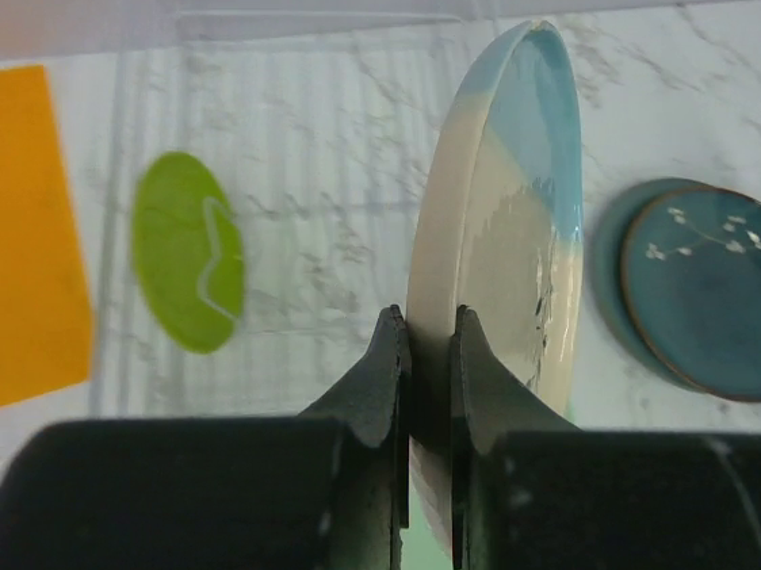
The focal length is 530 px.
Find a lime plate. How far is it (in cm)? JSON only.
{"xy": [187, 249], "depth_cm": 37.7}
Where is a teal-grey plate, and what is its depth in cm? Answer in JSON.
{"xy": [605, 240], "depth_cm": 51.6}
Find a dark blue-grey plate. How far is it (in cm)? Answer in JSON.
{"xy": [726, 293], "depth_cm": 52.1}
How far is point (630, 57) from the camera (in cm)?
63.1
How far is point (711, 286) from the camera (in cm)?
52.1
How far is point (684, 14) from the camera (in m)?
0.670
